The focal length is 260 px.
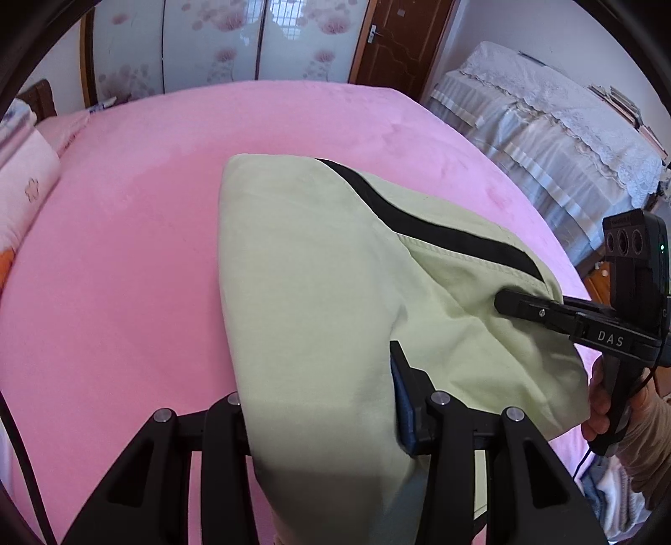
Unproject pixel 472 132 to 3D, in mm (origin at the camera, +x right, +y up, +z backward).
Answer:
(866, 957, -1234)

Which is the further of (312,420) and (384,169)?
(384,169)

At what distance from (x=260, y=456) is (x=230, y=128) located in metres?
0.752

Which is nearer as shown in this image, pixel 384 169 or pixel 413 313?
pixel 413 313

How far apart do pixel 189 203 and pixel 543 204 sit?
1469 mm

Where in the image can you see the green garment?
(318, 268)

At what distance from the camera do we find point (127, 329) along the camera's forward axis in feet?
0.791

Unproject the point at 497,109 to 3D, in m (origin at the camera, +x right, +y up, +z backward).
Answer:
(0.969, 1.041, -1.022)

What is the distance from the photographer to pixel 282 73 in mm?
1395

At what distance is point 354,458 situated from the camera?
0.231 ft

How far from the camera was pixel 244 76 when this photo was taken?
133.0 cm

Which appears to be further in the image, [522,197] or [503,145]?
[503,145]

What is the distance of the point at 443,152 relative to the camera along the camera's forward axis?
69.8cm

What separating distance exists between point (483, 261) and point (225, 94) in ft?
3.709

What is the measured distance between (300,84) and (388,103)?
1.435 feet

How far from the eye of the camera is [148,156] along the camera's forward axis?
1.521ft

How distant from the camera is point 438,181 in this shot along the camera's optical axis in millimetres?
567

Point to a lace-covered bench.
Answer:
[545, 138]

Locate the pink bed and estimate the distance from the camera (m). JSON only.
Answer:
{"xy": [126, 234], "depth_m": 0.324}

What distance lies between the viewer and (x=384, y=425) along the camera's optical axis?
7.7 centimetres
